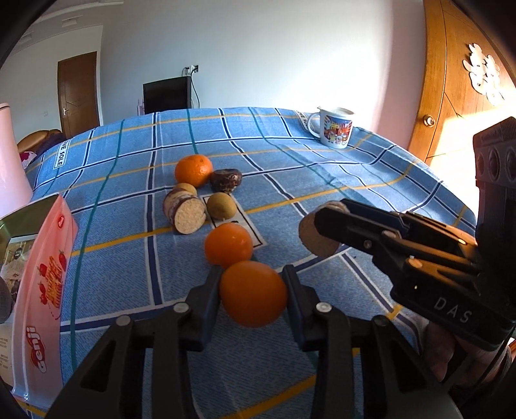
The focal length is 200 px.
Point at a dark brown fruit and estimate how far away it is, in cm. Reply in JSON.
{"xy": [226, 180], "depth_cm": 21.3}
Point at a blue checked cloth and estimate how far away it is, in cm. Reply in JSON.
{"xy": [322, 180], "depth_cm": 26.6}
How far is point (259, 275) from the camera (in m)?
0.098
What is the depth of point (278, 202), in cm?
21.7
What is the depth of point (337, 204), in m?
0.135
